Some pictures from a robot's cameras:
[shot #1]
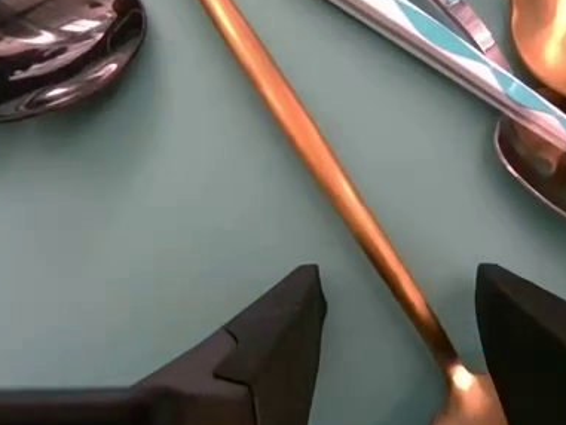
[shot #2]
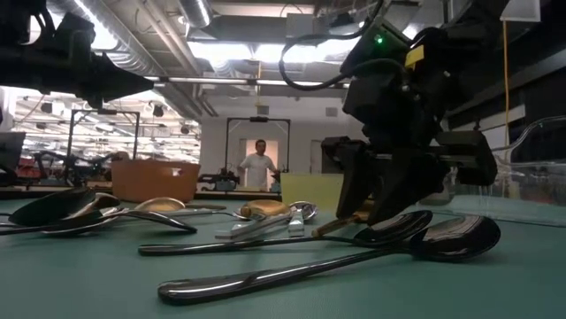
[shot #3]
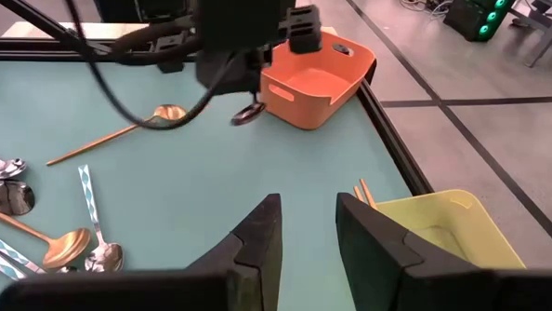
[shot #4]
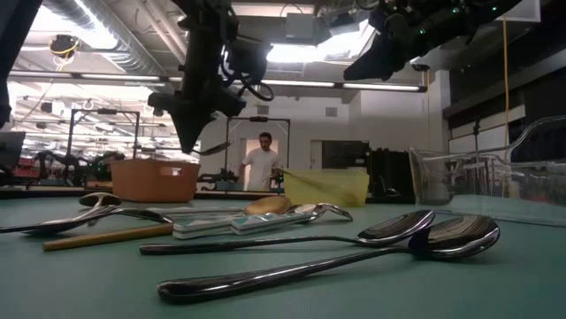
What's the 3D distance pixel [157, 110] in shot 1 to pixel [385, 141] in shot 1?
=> Approx. 5.5 centimetres
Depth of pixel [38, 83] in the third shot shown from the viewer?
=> Approx. 52.3 centimetres
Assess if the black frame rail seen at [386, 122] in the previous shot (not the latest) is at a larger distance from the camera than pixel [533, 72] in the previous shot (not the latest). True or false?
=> False
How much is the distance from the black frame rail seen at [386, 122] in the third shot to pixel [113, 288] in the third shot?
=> Approx. 51.4 centimetres
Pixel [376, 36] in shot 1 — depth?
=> Approx. 12.3 centimetres
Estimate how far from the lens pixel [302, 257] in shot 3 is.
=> Approx. 34.6 centimetres
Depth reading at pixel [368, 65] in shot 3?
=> Approx. 53.8 centimetres
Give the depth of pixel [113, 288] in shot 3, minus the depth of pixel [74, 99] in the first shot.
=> -8.1 centimetres
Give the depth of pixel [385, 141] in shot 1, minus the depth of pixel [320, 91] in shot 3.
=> -45.4 centimetres
